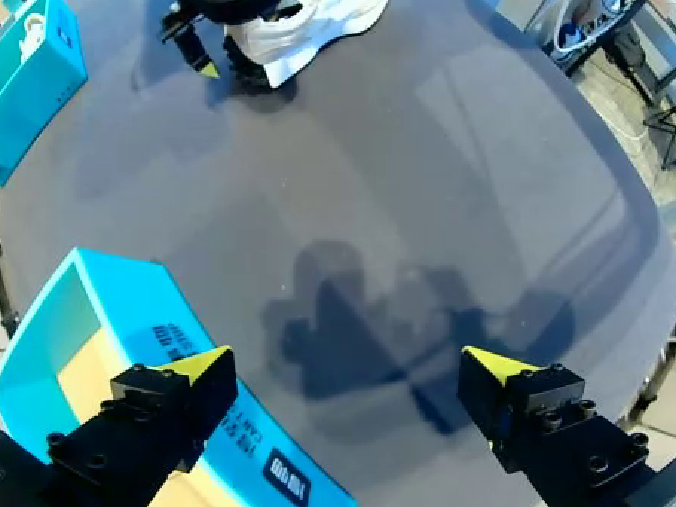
The distant shoe seen at 324,3 further away than the spot at 278,69? Return a boolean.
Answer: false
The spot at 485,73 further away than the spot at 479,483? Return a boolean.
Answer: true
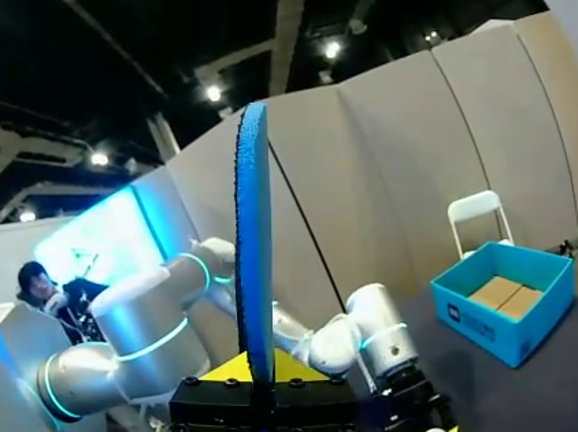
The spot at 155,64 further away than the spot at 375,204? Return a boolean.
Answer: true
The spot at 130,398 further away than the spot at 325,321? Return a boolean.
Answer: false
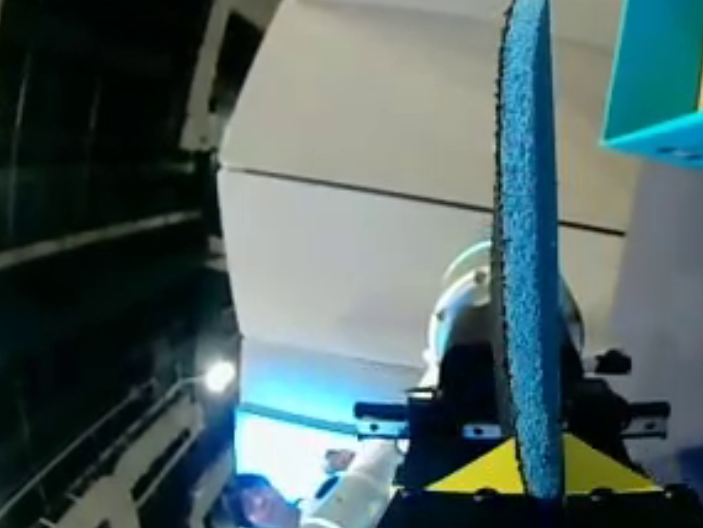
The spot at 275,307 further away than the insole seen at 526,208? Return a boolean.
Answer: true
The spot at 297,388 further away than the spot at 112,376? Return a boolean.
Answer: false
